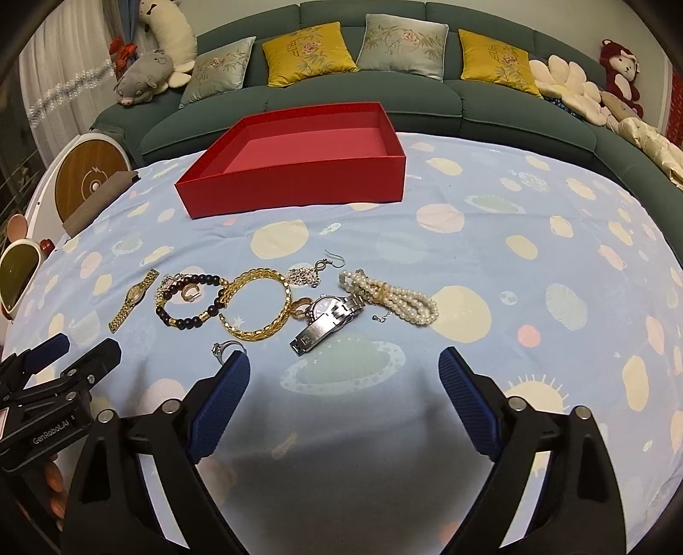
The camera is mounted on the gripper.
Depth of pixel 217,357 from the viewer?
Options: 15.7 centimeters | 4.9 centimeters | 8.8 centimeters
15.7 centimeters
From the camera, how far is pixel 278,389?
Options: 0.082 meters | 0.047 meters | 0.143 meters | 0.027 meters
0.143 meters
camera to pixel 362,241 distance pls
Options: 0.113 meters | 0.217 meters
0.217 meters
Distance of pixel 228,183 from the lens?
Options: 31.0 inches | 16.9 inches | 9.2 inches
9.2 inches
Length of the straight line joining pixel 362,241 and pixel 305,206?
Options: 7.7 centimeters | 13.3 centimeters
7.7 centimeters
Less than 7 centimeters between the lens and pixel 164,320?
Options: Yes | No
No
